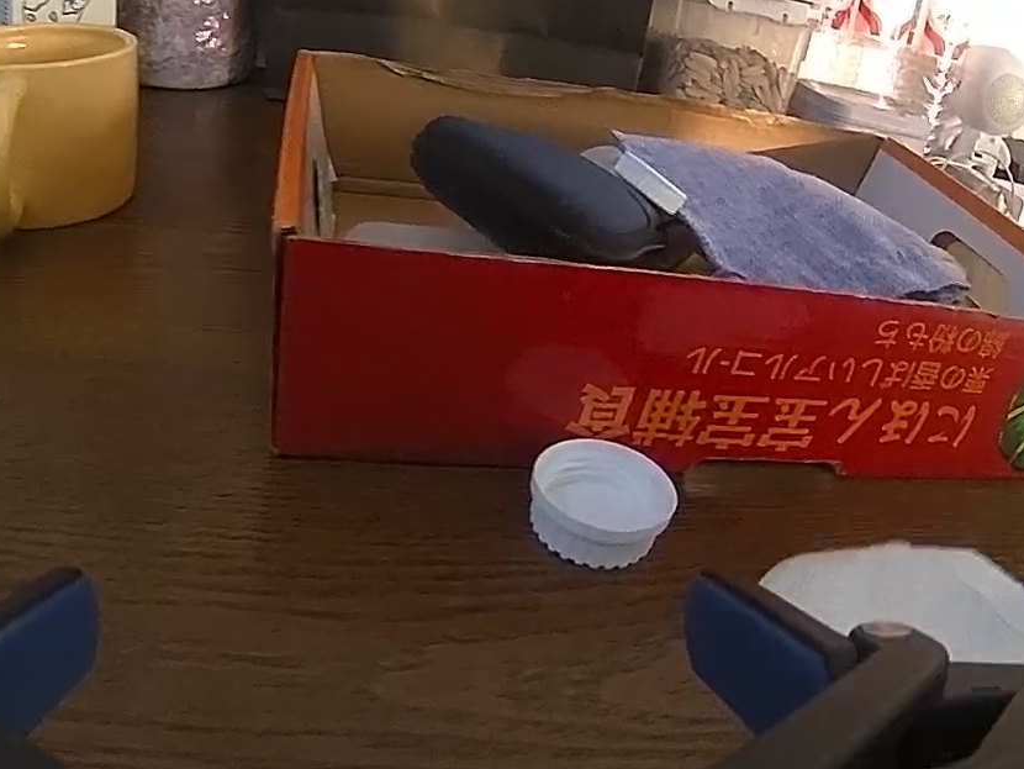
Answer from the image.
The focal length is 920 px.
- If the white cap at (601, 502) were spun around to face directly toward the yellow mug, which side of the picture would it be facing, left or right?
= left
- If this photo were printed on thin paper and viewed from the printed side, on which side would the yellow mug be: left or right?
= left
- With a depth crop keeping only points farther than some threshold, which of the yellow mug or the white cap at (601, 502) could be kept while the other is removed?
= the yellow mug
- Suppose the white cap at (601, 502) and the yellow mug were aligned directly in front of the lens, one behind the other. Which would hide the other, the yellow mug or the white cap at (601, 502)?
= the white cap
